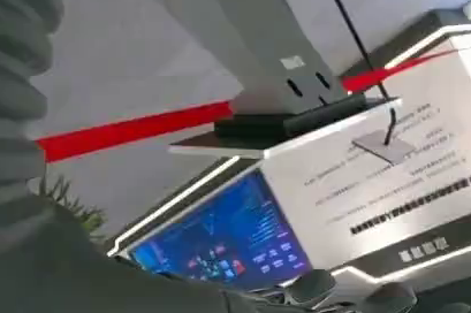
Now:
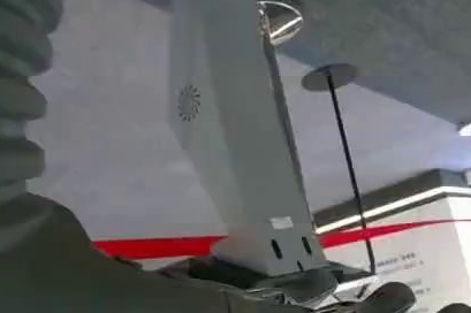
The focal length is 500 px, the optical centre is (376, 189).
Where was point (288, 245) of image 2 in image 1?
[305, 83]
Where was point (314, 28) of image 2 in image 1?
out of view
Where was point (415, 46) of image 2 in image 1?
out of view
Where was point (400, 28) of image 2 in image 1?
out of view
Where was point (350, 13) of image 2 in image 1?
out of view
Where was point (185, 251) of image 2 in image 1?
[207, 119]
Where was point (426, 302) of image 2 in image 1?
[451, 147]
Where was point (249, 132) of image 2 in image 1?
out of view
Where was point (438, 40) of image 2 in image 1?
out of view
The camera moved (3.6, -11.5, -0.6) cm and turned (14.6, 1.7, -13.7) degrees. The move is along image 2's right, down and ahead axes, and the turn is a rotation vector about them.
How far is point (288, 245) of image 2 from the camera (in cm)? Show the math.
Same point in image 1: (305, 83)
Lens distortion: small
Corrected for the turn = (305, 83) rotated by (-14.6, -1.7, 13.7) degrees = (303, 195)
Parallax in y = 195 − 245 = -50 px
Pixels from centre = 195 − 189 = 6 px
Depth = (focal length × move down − pixels from centre × move ahead) ÷ parallax = (500 × (-11.5) − 6 × (-0.6)) ÷ (-50) = (-5750 − (-3.6)) ÷ (-50) = -5746.4 ÷ (-50) = 114.9 cm
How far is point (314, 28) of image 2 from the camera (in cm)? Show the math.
Same point in image 1: out of view, so can't triangulate
Depth by eye ≈ 205.1 cm
